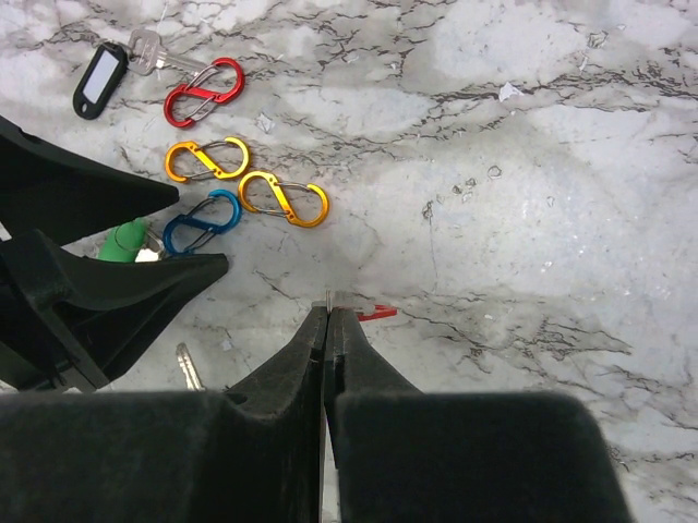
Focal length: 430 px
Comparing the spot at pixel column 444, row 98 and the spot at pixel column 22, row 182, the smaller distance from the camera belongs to the spot at pixel column 22, row 182.
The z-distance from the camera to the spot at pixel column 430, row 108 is 20.8 cm.
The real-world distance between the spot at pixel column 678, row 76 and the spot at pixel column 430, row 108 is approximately 10.6 cm.
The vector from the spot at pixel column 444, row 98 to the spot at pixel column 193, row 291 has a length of 15.7 cm.
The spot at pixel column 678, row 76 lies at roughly 18.3 cm from the camera.
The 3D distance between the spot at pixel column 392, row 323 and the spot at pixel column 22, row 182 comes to 16.8 cm.
